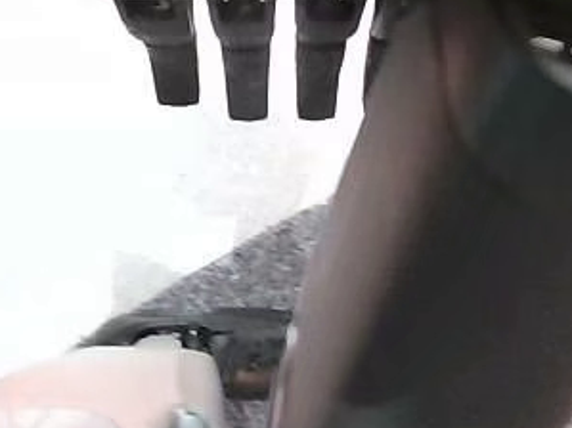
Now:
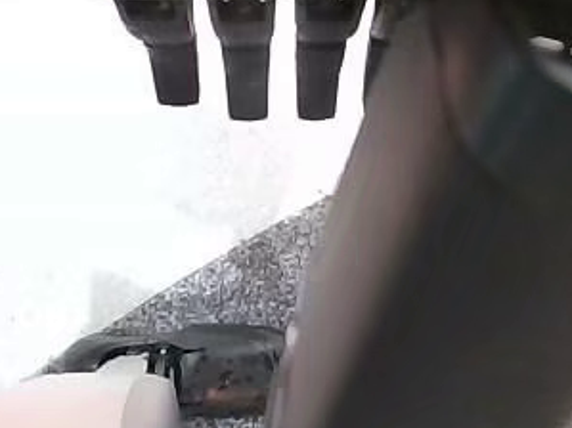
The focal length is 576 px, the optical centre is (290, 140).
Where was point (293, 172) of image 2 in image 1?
[320, 161]
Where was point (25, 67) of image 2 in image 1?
[58, 51]
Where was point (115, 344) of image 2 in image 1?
[146, 324]
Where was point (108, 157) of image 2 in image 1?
[138, 141]
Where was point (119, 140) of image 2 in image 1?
[149, 125]
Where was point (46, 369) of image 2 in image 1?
[81, 345]
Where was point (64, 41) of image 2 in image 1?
[95, 25]
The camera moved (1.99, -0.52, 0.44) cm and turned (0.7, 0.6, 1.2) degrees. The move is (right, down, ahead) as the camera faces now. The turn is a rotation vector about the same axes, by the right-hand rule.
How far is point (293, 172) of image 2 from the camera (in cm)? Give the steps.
Same point in image 1: (320, 161)
Lens distortion: small
Corrected for the turn = (320, 161) rotated by (-0.7, -0.6, -1.2) degrees = (314, 167)
Shift in x = 314 - 293 = 21 px
Pixels from centre = 314 - 290 = 24 px
Depth = (focal length * move right - pixels from centre * move ahead) / shift = (576 * 1.99 - 24 * 0.44) / 21 = (1146.24 - 10.56) / 21 = 1135.68 / 21 = 54.1 cm
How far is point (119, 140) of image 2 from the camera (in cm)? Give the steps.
Same point in image 1: (149, 125)
Lens distortion: small
Corrected for the turn = (149, 125) rotated by (-0.7, -0.6, -1.2) degrees = (142, 135)
Shift in x = 142 - 119 = 23 px
Pixels from centre = 142 - 290 = -148 px
Depth = (focal length * move right - pixels from centre * move ahead) / shift = (576 * 1.99 - (-148) * 0.44) / 23 = (1146.24 - (-65.12)) / 23 = 1211.36 / 23 = 52.7 cm
